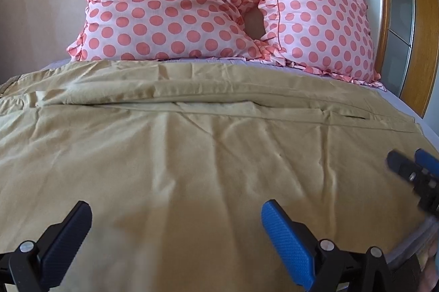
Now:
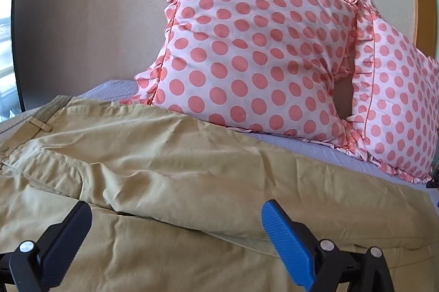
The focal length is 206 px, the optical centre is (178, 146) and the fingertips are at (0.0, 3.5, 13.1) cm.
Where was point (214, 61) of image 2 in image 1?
[118, 17]
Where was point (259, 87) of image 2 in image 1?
[157, 25]
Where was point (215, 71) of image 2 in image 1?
[119, 23]
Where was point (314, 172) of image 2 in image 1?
[209, 68]
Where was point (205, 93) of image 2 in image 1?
[114, 40]
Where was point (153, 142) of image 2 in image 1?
[76, 78]
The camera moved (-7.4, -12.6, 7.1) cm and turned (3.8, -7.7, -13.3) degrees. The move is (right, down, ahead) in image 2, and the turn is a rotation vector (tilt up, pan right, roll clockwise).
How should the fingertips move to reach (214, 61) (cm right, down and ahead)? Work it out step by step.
In image 1: (118, 17)
Lens distortion: too large to triangulate
Estimated depth: about 32.2 cm
Right of the camera: about 6.1 cm
Down from the camera: about -14.2 cm
Offset = (right, down, depth) - fingertips = (6.1, -14.2, 32.2) - (0.0, 3.5, 13.1) = (6.1, -17.7, 19.1) cm
Would the fingertips close on that exact spot? no
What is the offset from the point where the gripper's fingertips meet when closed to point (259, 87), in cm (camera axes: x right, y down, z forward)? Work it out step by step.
In image 1: (157, 25)
Lens distortion: too large to triangulate
Estimated depth: about 31.8 cm
Right of the camera: about 13.8 cm
Down from the camera: about -9.9 cm
Offset = (right, down, depth) - fingertips = (13.8, -9.9, 31.8) - (0.0, 3.5, 13.1) = (13.8, -13.4, 18.7) cm
Would the fingertips close on that exact spot? no
